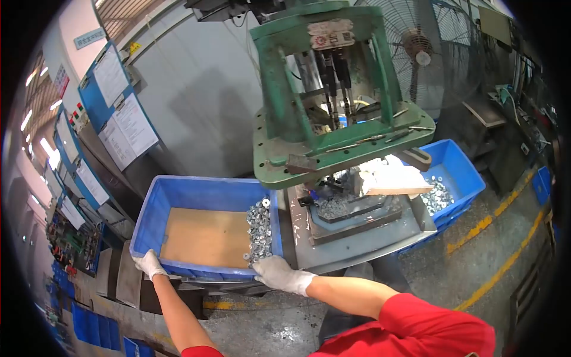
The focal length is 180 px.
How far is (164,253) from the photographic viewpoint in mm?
637

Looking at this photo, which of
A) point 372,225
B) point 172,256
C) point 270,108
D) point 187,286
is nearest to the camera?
point 270,108

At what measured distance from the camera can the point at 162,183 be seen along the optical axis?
654mm

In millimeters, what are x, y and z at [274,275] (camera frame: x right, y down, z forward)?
(-32, 245, 429)

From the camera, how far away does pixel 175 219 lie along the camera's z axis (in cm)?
73.3

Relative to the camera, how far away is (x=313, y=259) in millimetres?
529

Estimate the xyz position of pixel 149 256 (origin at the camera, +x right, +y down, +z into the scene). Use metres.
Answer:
(-0.402, 0.221, 0.387)

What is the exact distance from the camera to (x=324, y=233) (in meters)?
0.511

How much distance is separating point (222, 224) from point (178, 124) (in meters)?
0.968

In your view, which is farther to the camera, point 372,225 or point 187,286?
point 187,286

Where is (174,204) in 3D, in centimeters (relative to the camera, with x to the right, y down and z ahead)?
(-54.3, 11.1, 75.7)

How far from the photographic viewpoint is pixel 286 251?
538 millimetres

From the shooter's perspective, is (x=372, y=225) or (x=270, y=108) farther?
(x=372, y=225)

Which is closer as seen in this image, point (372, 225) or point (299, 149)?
point (299, 149)

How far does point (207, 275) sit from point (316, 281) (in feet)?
1.393

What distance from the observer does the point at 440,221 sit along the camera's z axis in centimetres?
64.4

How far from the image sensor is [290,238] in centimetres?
59.0

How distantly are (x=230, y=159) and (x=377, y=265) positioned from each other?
57.24 inches

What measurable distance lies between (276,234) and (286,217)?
0.081 m

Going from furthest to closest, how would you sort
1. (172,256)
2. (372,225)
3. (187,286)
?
1. (187,286)
2. (172,256)
3. (372,225)

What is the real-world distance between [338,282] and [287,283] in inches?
5.01

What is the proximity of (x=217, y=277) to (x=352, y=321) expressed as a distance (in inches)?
19.74

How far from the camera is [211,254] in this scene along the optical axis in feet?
2.494
